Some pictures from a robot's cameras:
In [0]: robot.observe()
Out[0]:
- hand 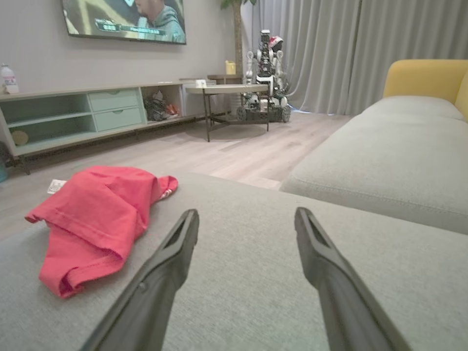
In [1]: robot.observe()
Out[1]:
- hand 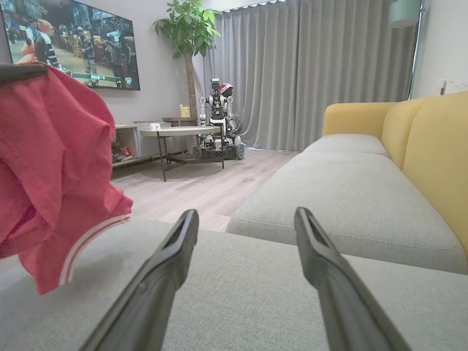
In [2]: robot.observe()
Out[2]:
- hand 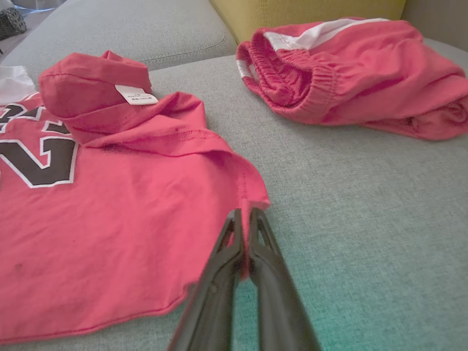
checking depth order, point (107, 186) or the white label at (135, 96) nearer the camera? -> Point (107, 186)
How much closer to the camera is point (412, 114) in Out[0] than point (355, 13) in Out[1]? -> 5.1 feet
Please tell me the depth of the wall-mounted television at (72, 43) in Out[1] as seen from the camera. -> ~6.3 feet
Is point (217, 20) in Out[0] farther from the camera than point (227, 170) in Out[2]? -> Yes
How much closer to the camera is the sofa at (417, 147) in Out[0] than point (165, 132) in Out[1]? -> 4.6 feet
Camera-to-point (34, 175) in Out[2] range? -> ~0.6 feet
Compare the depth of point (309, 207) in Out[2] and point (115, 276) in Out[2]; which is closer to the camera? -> Point (115, 276) in Out[2]
